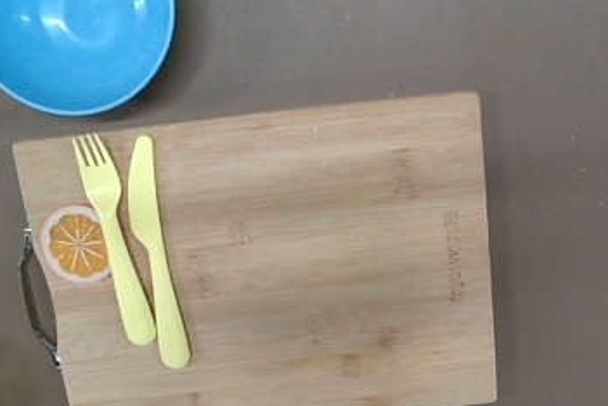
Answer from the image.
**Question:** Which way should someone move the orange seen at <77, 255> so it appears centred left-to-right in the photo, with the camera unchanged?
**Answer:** right

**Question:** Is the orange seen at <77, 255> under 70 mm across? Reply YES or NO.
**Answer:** YES

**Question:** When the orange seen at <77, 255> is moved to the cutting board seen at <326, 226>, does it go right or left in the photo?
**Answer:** right

